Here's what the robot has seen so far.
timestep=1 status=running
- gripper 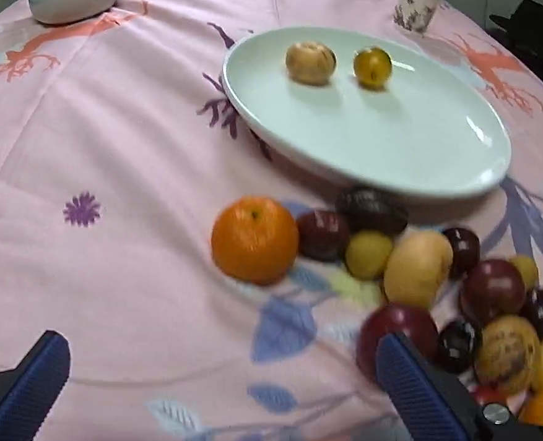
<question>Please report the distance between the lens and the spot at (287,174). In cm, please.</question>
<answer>Around 26 cm.</answer>
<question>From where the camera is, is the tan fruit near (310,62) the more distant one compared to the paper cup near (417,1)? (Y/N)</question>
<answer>N.</answer>
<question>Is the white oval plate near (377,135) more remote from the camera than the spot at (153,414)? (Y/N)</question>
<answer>Y.</answer>
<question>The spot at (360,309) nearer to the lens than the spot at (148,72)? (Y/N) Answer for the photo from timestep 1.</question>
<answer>Y.</answer>
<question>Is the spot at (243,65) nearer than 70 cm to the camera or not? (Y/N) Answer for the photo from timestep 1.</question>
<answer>Y.</answer>
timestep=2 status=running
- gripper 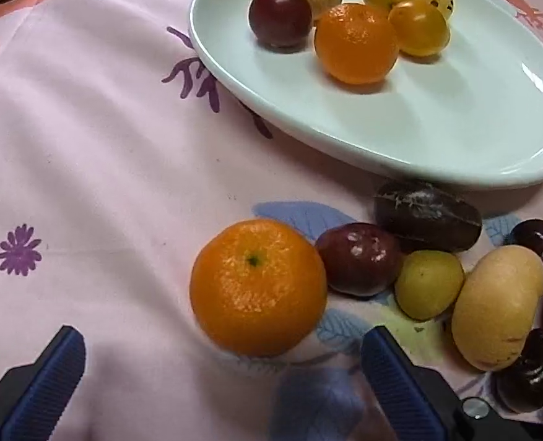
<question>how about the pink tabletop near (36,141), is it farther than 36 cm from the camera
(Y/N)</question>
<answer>N.</answer>
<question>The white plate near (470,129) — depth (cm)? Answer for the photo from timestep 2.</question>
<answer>Close to 19 cm.</answer>
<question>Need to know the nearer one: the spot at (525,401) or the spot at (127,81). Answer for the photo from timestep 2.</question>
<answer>The nearer one is the spot at (525,401).</answer>
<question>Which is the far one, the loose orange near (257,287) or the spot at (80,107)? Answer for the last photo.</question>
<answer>the spot at (80,107)</answer>
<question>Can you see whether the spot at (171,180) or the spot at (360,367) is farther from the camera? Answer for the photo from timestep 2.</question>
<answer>The more distant is the spot at (171,180).</answer>
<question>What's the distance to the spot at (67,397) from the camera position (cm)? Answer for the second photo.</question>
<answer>The depth is 9 cm.</answer>
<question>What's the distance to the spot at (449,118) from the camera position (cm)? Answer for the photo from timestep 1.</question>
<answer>Close to 34 cm.</answer>
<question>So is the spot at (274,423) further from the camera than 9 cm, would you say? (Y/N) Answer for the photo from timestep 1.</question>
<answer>Y.</answer>
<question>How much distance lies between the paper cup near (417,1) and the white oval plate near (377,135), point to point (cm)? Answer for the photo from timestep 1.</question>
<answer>Roughly 32 cm.</answer>
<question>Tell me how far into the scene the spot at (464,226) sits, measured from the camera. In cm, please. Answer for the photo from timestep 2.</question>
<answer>It's roughly 13 cm from the lens.</answer>
